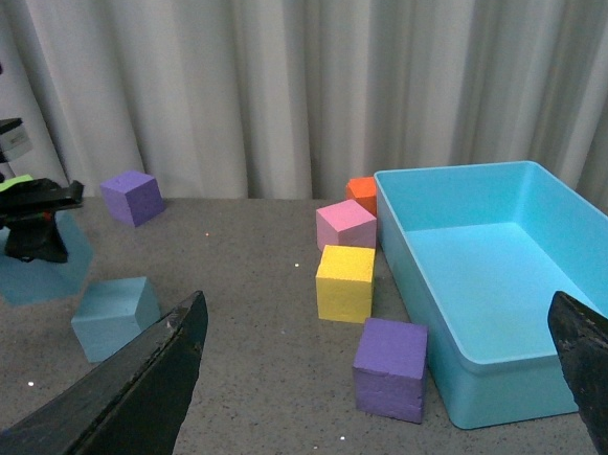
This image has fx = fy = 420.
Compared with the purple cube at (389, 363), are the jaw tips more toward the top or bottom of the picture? top
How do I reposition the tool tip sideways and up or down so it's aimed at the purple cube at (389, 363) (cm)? right 4 cm and down 21 cm
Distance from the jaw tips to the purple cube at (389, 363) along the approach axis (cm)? approximately 16 cm
